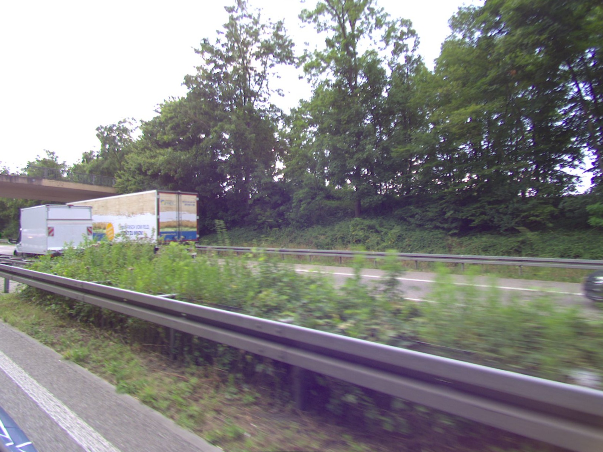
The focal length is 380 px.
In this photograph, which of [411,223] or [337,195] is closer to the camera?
[411,223]

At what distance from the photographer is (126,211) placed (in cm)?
2197

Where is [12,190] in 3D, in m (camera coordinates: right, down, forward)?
(-24.26, -2.90, 30.85)

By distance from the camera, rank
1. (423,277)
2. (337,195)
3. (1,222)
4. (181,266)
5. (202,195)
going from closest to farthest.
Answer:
(181,266) < (423,277) < (202,195) < (337,195) < (1,222)

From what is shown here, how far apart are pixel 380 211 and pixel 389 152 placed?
12.5 ft

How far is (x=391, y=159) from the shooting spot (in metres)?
23.6

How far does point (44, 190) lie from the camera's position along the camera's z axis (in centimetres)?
3242

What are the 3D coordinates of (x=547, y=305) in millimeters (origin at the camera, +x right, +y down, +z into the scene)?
(5773, 1809, 8998)

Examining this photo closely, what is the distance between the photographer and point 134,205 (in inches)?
839

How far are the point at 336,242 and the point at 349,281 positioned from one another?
9.95 m

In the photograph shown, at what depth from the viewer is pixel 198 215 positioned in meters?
19.6

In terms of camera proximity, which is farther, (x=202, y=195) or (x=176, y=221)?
(x=202, y=195)

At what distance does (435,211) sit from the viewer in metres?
20.9

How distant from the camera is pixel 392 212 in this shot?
79.3 feet

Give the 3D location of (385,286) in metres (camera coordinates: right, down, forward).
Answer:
(2.69, 1.88, 12.17)

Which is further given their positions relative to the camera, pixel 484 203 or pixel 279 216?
pixel 279 216

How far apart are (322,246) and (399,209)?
17.7 ft

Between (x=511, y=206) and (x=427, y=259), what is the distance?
16.8ft

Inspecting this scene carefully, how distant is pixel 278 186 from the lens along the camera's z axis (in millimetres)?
29203

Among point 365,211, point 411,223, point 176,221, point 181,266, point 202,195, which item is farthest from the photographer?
point 365,211

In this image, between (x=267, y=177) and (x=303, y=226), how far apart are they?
567 cm

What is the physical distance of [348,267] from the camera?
18.2m

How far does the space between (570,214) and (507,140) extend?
19.8 ft
